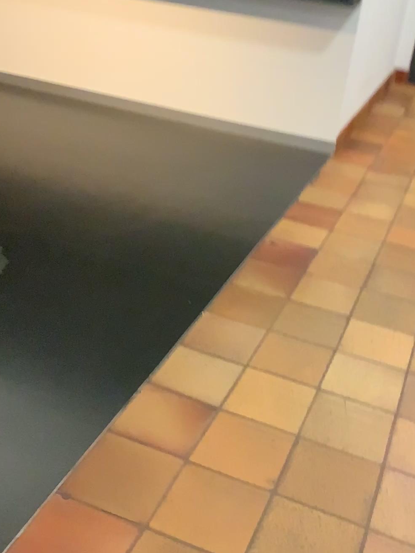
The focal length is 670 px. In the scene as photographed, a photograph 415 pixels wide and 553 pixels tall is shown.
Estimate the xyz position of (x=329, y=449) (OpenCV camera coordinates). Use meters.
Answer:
(0.35, 0.50, 1.89)

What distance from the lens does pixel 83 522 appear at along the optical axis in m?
1.60

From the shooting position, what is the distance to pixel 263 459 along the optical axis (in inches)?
72.5

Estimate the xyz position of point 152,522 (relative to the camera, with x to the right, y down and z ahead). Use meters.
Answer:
(-0.14, 0.60, 1.62)

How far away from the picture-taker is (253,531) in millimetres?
1622

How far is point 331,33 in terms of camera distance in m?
3.91

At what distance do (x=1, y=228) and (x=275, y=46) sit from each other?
212cm

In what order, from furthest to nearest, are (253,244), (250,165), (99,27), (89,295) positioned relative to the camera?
(99,27), (250,165), (253,244), (89,295)

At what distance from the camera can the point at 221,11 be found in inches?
160

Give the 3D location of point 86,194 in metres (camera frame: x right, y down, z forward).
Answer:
(-0.60, -0.41, 3.33)

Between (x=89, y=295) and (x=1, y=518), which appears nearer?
(x=1, y=518)

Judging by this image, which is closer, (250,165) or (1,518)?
(1,518)

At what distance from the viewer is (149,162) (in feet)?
12.4

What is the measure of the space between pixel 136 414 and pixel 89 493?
1.08ft

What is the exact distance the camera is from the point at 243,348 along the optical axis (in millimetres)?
2298

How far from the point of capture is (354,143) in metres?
4.36

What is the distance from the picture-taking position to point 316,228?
3.18m

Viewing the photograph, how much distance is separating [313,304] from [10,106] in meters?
2.96

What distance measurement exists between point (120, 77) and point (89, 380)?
119 inches

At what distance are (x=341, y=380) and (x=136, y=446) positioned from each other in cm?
74

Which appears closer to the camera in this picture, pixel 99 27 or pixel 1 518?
pixel 1 518

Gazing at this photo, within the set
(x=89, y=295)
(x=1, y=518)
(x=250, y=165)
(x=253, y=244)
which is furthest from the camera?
(x=250, y=165)

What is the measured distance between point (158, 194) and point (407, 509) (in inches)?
83.0
